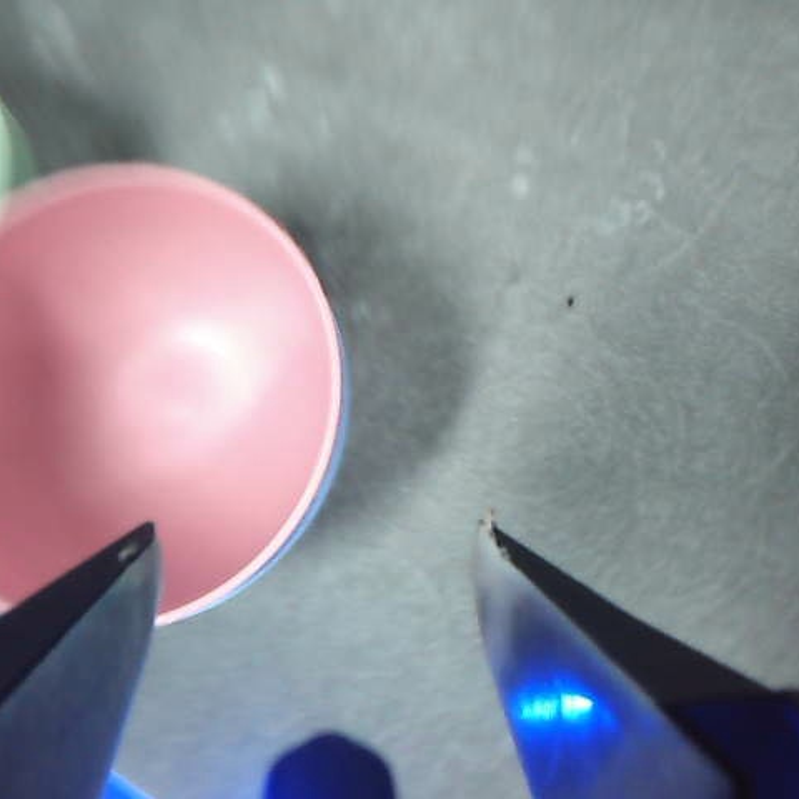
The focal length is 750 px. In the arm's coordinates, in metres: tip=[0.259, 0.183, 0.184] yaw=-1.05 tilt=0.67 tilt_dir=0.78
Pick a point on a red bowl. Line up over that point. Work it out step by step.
Red bowl: at (115, 382)
Where the gripper would land: (398, 578)
Offset right in the picture ≈ -0.115 m
Offset up in the picture ≈ 0.079 m
Picture right, in the arm's axes = (cos(yaw), sin(yaw)) = (cos(-1.05), sin(-1.05)) = (0.498, -0.867)
Picture up, in the arm's axes = (-sin(yaw), cos(yaw)) = (0.867, 0.498)
Move = offset right * picture right + offset up * picture up = -0.115 * (0.498, -0.867) + 0.079 * (0.867, 0.498) = (0.011, 0.139) m
New position = tip + move = (0.259, 0.183) + (0.011, 0.139) = (0.270, 0.322) m
Length of the move = sqrt(0.011^2 + 0.139^2) = 0.139 m
Lined up already (within 0.02 m)? 0.139 >= 0.02, so no
